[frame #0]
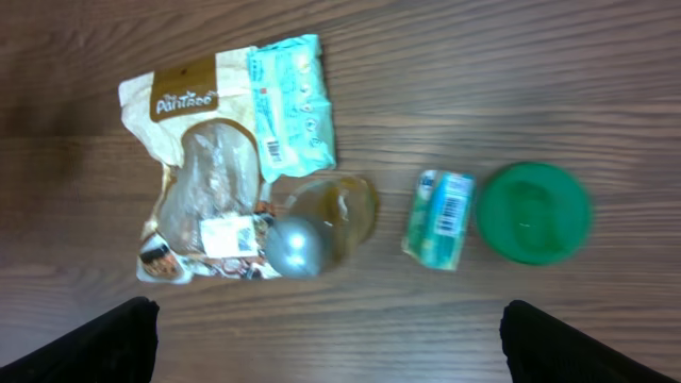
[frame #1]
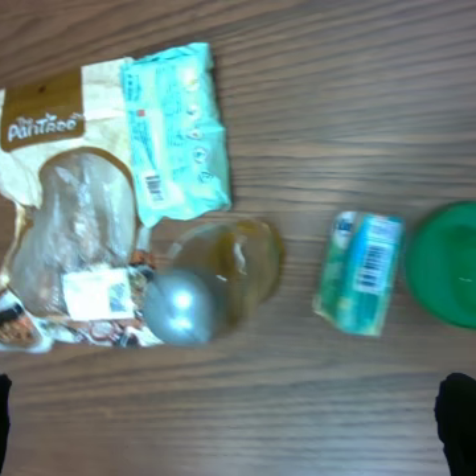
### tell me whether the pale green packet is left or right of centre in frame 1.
right

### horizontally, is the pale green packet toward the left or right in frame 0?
right

